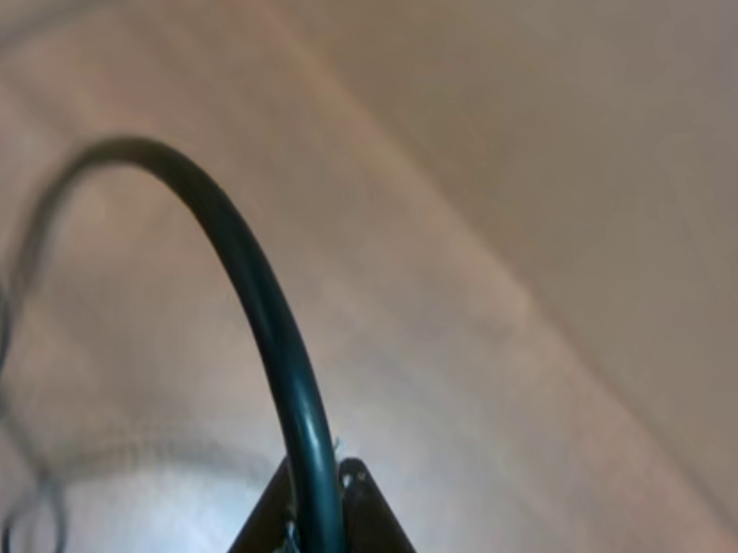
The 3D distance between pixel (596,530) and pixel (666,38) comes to 0.443 m.
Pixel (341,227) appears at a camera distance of 0.563 m.
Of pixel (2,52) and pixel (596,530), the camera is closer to pixel (2,52).
